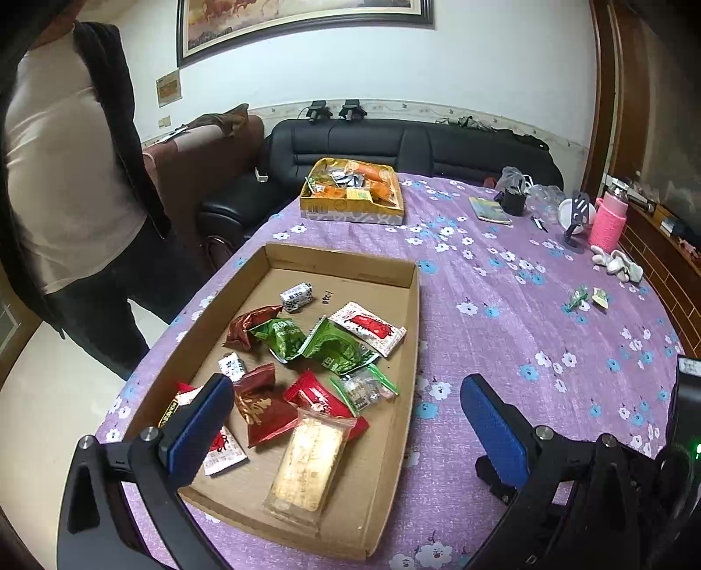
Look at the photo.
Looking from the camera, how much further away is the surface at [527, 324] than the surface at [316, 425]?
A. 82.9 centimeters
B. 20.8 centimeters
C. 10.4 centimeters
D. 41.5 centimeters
C. 10.4 centimeters
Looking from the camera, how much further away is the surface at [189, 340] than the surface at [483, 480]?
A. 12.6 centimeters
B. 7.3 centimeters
B. 7.3 centimeters
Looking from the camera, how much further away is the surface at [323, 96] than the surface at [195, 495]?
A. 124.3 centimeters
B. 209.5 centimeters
A. 124.3 centimeters
